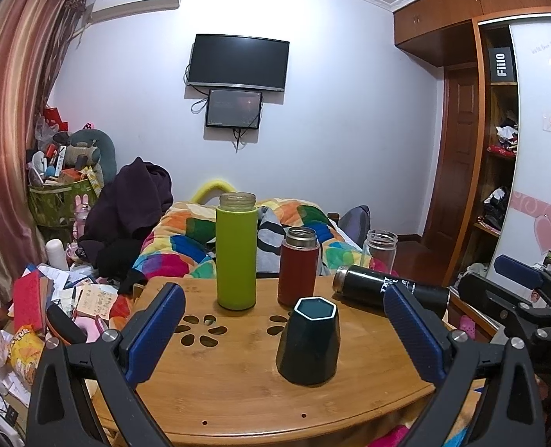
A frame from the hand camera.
Which is the more faraway one, the black bottle at pixel (368, 282) or the spot at pixel (251, 184)? Answer in a sentence. For the black bottle at pixel (368, 282) versus the spot at pixel (251, 184), the deeper object is the spot at pixel (251, 184).
Point to the tall green bottle. (236, 253)
How far does the spot at pixel (172, 360) sit from the spot at pixel (255, 162)? Answer in a sentence. The segment joining the spot at pixel (255, 162) and the spot at pixel (172, 360) has a length of 173.3 cm.
So how far away from us is the colourful blanket at pixel (190, 238) in this picture? Answer in a sentence. The distance from the camera to the colourful blanket at pixel (190, 238) comes out to 85.1 cm.
Checking: how far is the dark green faceted cup from my camera right now? Answer in a sentence. The camera is separated from the dark green faceted cup by 22.1 cm.
What's the depth of the spot at pixel (164, 265) in this frame? Answer in a sentence. The range from the camera to the spot at pixel (164, 265) is 63.0 cm.
